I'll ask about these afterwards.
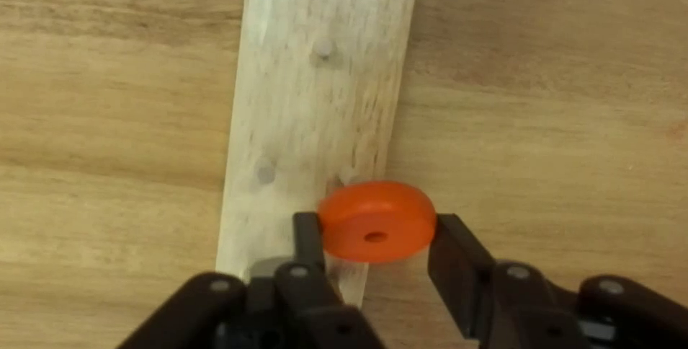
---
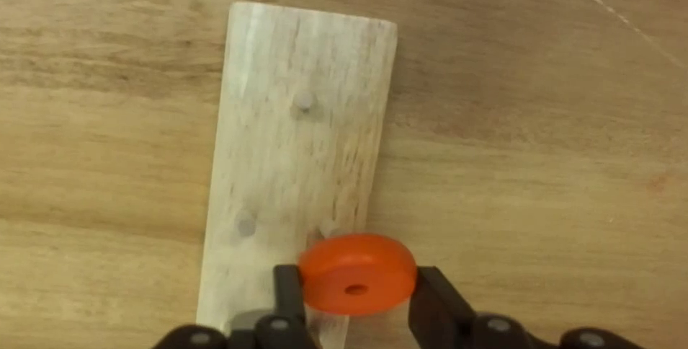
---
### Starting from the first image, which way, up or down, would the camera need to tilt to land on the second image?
up

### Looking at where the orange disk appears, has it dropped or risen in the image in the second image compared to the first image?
dropped

